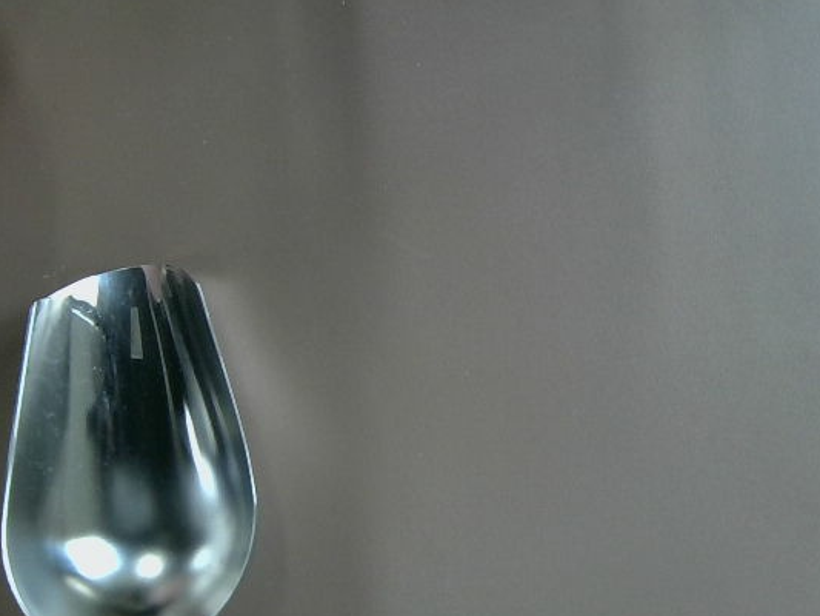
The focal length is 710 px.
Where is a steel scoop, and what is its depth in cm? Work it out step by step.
Pixel: (130, 504)
Edge pixels: (8, 463), (250, 463)
Size in the image = 250 − 8 = 242 px
Actual size ≈ 9.2 cm
Depth = focal length × actual size / size in the image = 710 × 9.2 / 242 = 27.0 cm
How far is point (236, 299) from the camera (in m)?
0.30
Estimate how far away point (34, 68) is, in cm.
30.4
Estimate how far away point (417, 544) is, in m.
0.30
